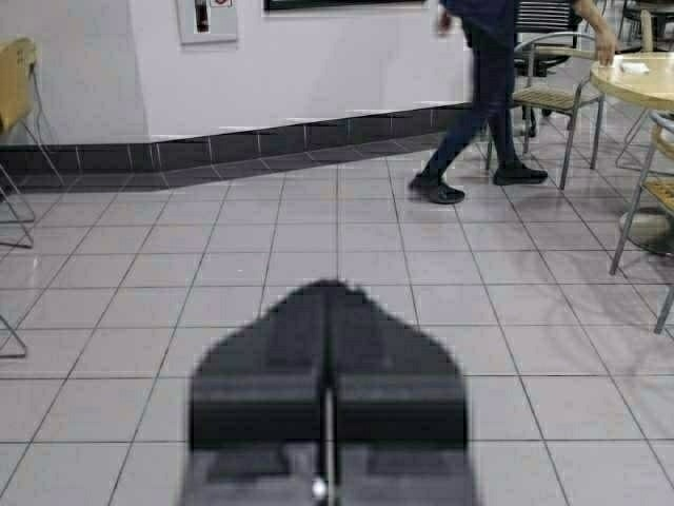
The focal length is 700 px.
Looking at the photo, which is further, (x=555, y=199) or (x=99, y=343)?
(x=555, y=199)

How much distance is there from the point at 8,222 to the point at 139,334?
1.222 m

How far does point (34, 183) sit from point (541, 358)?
8.732 feet

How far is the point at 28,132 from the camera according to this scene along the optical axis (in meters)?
3.493

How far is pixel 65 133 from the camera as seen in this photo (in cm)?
351.5

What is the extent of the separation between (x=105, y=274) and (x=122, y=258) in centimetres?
13.9

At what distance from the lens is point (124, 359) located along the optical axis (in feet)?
7.259

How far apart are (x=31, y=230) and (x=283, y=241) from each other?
113.9cm

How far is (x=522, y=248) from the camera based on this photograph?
2832mm

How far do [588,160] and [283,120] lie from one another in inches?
64.92

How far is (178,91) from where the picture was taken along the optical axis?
11.445 ft

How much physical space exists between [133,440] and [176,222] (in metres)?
1.397

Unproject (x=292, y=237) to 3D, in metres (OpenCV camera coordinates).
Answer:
(-0.203, -0.146, 2.951)

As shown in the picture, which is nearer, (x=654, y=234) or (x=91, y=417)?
(x=91, y=417)

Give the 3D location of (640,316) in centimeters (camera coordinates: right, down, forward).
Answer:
(102.3, 15.2, 237.8)

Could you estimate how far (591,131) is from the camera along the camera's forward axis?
13.705 ft

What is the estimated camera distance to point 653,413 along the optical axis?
1948 millimetres

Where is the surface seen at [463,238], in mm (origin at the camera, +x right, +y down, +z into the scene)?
(515, -140, 2914)

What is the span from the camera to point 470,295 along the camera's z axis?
2.513m

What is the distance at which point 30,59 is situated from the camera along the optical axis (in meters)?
3.221

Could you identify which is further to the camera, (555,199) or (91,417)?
(555,199)
